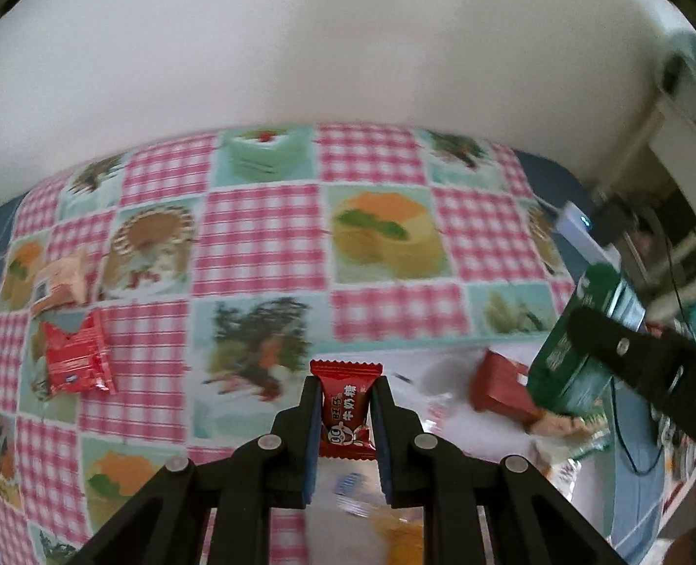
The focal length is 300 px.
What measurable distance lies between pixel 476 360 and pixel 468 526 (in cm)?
20.7

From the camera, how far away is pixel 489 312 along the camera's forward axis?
25.9cm

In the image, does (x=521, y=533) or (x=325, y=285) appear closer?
(x=521, y=533)

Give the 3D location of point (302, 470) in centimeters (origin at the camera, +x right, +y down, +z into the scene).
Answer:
(-1.1, 4.7, 6.5)

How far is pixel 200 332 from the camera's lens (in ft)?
0.73

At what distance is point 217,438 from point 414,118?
428 millimetres

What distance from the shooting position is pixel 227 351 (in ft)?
0.72

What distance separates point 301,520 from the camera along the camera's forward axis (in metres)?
0.16

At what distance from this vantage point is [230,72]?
10.81 inches

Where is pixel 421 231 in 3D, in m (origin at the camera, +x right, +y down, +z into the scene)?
(0.074, -0.052, 0.294)

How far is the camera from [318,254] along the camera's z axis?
26.8 cm

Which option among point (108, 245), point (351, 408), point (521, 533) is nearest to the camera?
point (521, 533)

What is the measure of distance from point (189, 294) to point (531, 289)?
0.34 metres

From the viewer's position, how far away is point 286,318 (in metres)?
0.24

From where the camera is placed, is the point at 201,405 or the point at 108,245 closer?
the point at 201,405

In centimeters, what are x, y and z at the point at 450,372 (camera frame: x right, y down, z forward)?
(8.4, 7.1, 22.5)

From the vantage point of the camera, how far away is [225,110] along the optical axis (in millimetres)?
315

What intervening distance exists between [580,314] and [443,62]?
0.35 metres

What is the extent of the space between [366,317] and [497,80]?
0.37 metres

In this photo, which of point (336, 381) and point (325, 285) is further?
point (325, 285)

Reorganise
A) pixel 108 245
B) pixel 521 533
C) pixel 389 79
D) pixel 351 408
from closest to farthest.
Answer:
pixel 521 533 < pixel 351 408 < pixel 108 245 < pixel 389 79

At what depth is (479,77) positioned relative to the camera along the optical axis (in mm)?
308

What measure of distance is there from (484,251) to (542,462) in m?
0.22
